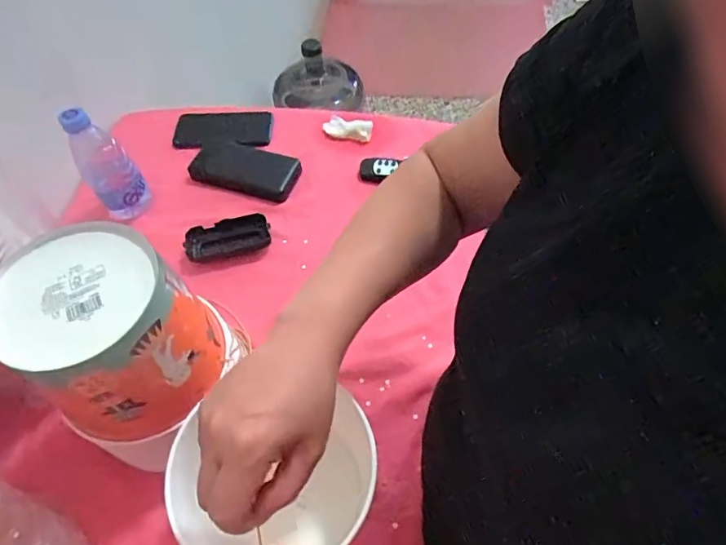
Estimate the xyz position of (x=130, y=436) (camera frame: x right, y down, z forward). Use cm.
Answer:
(-20.2, 14.2, 43.5)

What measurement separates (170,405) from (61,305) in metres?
0.120

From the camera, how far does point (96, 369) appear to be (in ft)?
1.171

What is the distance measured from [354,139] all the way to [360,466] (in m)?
0.472

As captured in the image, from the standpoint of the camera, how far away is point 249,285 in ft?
2.114

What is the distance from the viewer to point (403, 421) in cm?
53.6

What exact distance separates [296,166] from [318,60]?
31.47 inches

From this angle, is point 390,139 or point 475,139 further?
point 390,139

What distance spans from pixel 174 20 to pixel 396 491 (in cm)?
74.7

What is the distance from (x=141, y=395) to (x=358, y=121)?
1.712 feet

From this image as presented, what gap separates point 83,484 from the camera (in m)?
0.514

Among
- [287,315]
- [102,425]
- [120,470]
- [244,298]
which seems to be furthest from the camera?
[244,298]

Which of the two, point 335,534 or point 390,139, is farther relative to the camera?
point 390,139

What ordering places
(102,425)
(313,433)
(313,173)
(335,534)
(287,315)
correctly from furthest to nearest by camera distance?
1. (313,173)
2. (335,534)
3. (102,425)
4. (287,315)
5. (313,433)

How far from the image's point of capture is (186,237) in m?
0.653

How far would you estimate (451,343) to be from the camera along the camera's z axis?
57.8 cm

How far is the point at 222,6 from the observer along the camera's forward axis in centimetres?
80.7

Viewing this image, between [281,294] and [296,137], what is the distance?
0.263 metres

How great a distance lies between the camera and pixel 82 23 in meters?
0.782

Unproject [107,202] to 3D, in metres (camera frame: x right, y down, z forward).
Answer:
(-0.338, -0.092, 0.663)

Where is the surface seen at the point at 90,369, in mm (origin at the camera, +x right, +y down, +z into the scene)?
(-192, 68, 354)

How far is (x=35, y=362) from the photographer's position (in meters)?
0.344

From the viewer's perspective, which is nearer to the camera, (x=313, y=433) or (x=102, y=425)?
(x=313, y=433)
